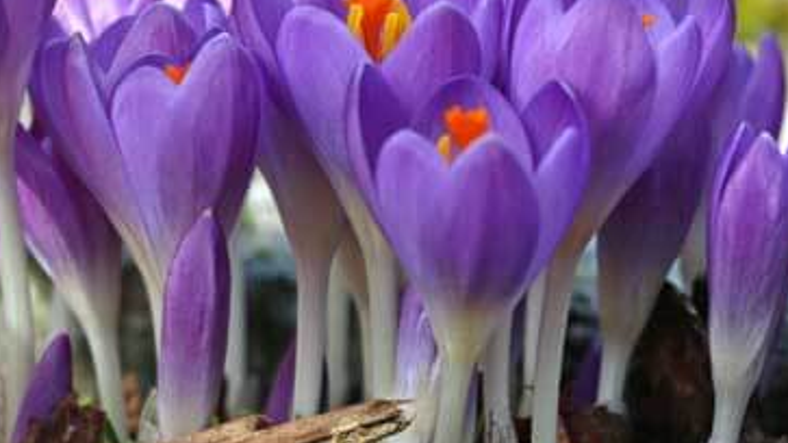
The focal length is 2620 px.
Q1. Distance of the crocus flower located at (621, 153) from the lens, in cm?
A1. 22.6 cm

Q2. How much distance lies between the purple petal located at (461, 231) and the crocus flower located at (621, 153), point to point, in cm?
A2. 2.2 cm

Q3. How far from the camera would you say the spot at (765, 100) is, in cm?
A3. 25.7 cm

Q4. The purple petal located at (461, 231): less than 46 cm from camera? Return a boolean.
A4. true

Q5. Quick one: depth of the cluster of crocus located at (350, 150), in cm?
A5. 22.2 cm

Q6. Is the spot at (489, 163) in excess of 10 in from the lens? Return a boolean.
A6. false

